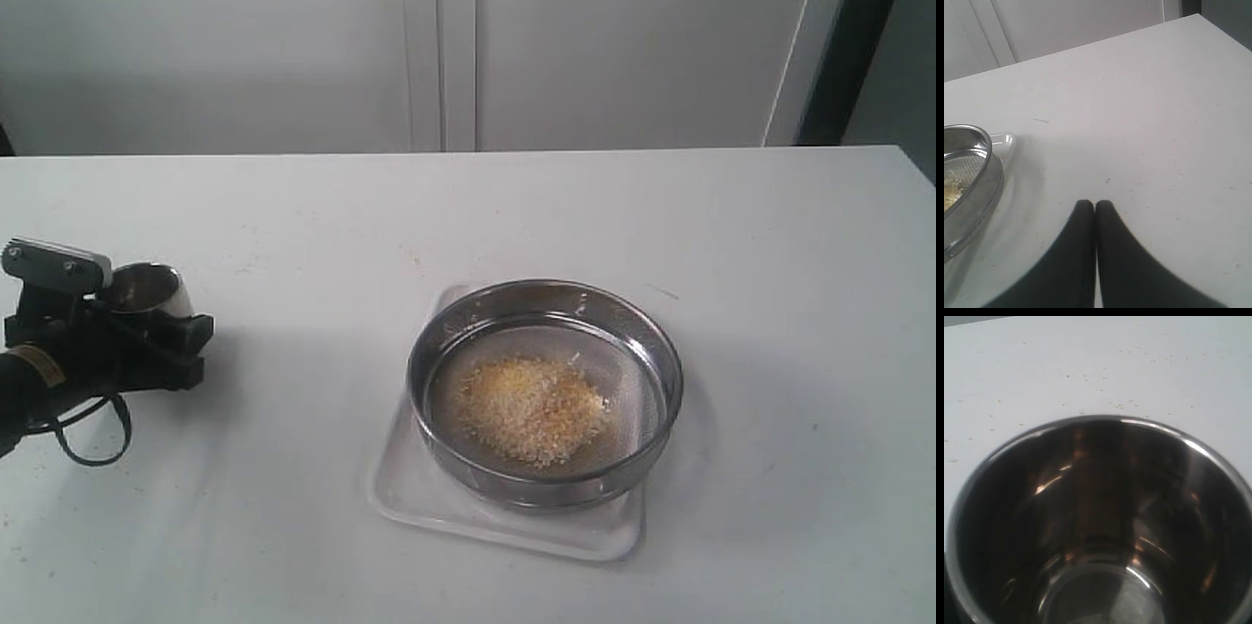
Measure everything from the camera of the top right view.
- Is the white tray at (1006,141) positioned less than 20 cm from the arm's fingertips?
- No.
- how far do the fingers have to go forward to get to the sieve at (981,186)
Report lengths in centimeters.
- Around 18.1 cm forward.
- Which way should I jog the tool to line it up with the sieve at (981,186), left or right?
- Looks like left.
